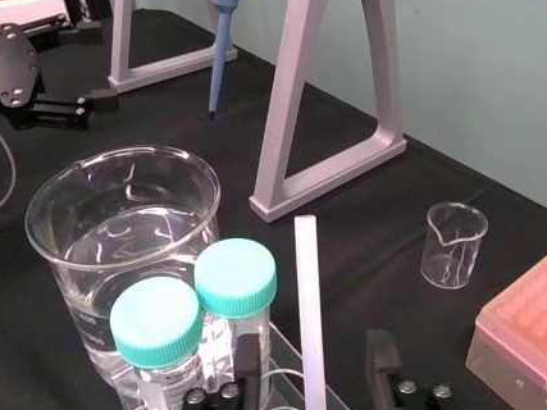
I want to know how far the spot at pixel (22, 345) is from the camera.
33.2 cm
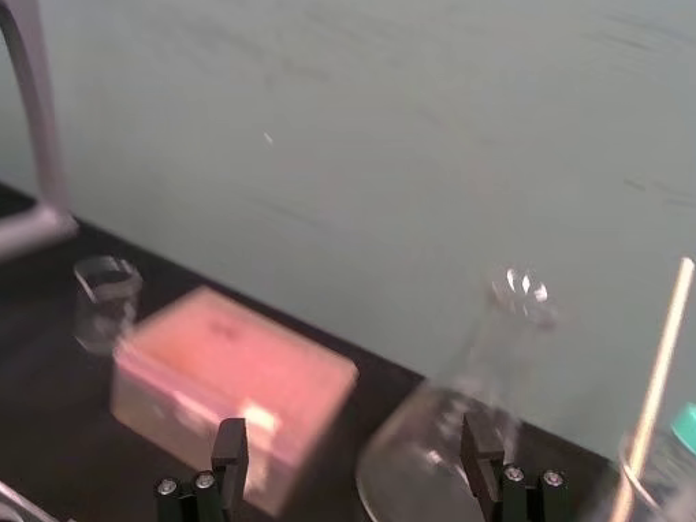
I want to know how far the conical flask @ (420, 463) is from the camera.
29.4 cm
